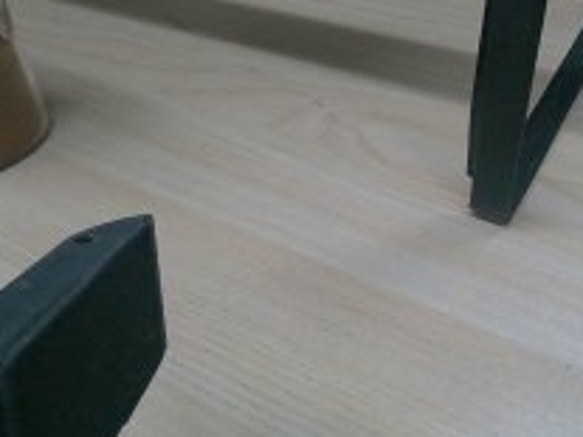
[INFO] which nearer the surface at (542, 184) or the surface at (111, 156): the surface at (542, 184)
[INFO] direct distance the surface at (111, 156)–the surface at (542, 184): 13.1 cm
[INFO] the surface at (159, 102) camera distance: 22.3 cm
[INFO] estimated depth of the surface at (209, 218): 17.0 cm
[INFO] the surface at (404, 404) z distance from camera: 11.9 cm
[INFO] the surface at (404, 404) to the surface at (488, 336) straight line: 2.5 cm
[INFO] front-most of the surface at (181, 23), the surface at (488, 336): the surface at (488, 336)
[INFO] Euclidean distance the surface at (181, 23) to the surface at (209, 218): 14.2 cm
